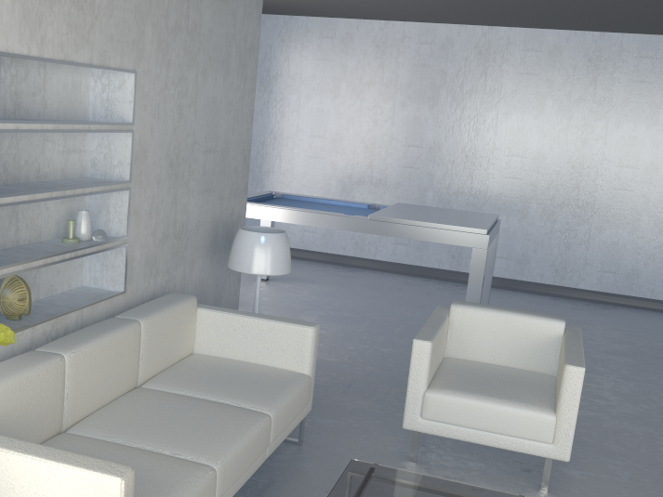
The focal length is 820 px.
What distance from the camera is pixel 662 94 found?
7.74 meters

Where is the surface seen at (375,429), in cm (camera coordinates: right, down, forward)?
(22, 93, 422)

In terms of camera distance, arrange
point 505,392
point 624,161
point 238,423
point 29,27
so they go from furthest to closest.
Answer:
point 624,161, point 505,392, point 238,423, point 29,27

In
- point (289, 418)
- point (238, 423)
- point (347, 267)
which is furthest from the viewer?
point (347, 267)

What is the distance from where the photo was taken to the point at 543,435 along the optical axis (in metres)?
3.67

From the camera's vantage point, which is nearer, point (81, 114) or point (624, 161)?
point (81, 114)

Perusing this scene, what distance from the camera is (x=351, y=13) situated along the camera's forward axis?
7.93m

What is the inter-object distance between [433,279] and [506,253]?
0.76 m

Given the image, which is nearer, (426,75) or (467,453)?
(467,453)

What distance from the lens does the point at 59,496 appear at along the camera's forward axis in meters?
2.16

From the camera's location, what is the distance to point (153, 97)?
374 centimetres

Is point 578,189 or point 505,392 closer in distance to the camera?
point 505,392

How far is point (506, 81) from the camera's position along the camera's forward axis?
8.07 m

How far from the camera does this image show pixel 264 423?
126 inches

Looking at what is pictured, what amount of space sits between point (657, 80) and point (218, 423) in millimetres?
6131

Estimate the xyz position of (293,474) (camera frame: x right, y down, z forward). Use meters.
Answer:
(-0.17, 1.00, 3.59)

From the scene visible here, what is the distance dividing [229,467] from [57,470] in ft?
2.68

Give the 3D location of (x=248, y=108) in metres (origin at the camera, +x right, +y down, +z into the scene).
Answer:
(-0.49, -0.83, 4.91)

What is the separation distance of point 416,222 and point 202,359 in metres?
2.61

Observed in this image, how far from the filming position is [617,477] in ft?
13.0

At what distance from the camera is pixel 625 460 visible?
419 cm

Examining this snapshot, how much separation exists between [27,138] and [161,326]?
0.97 m

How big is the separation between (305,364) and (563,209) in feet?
16.2
